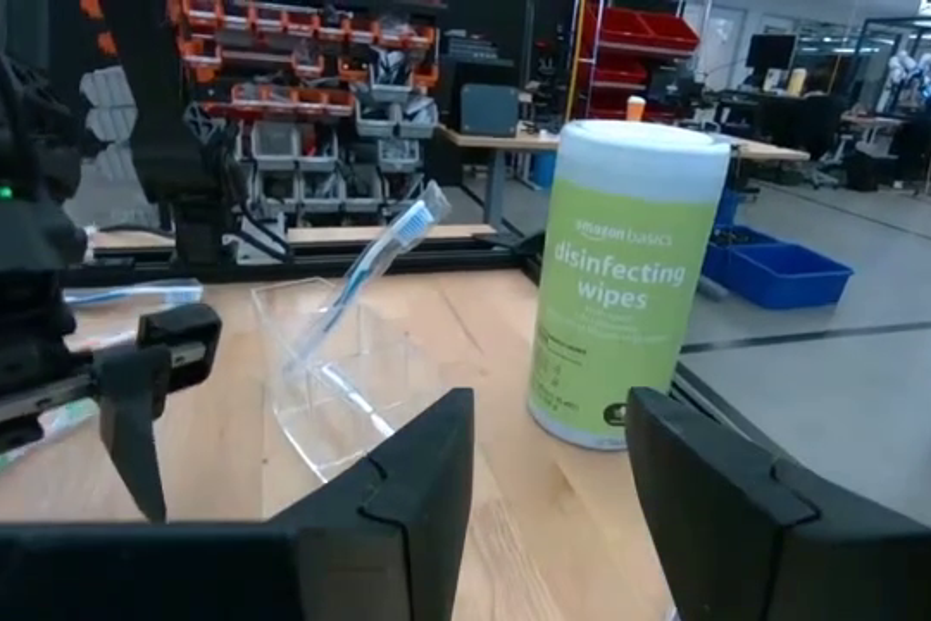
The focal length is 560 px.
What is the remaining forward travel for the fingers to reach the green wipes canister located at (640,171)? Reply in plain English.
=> Looks like 22.4 cm.
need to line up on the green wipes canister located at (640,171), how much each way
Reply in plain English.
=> You'd go 6.9 cm right and 2.0 cm up.
